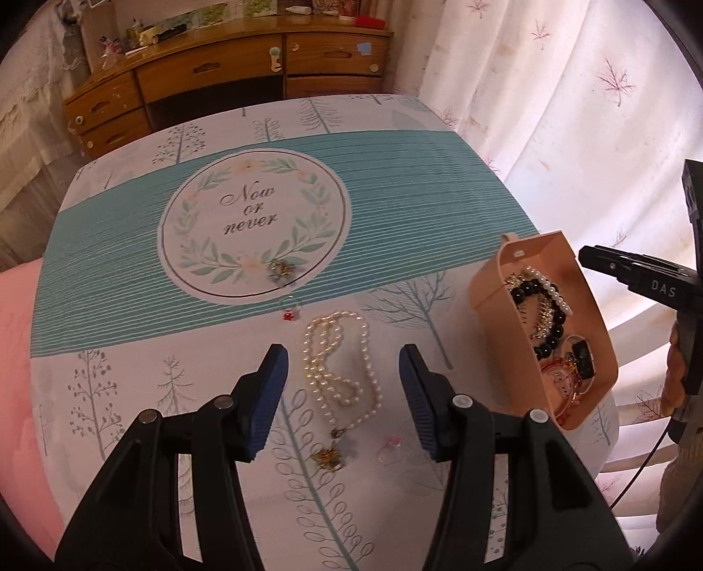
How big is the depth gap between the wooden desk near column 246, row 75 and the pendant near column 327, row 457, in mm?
498 millimeters
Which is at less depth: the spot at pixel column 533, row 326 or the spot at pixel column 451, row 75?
the spot at pixel column 533, row 326
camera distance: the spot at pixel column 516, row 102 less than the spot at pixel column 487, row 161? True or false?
true
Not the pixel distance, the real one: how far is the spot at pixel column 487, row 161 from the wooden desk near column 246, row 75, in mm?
752 millimeters
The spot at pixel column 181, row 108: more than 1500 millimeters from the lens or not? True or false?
false
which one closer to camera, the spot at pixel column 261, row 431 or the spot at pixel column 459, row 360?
the spot at pixel column 261, row 431
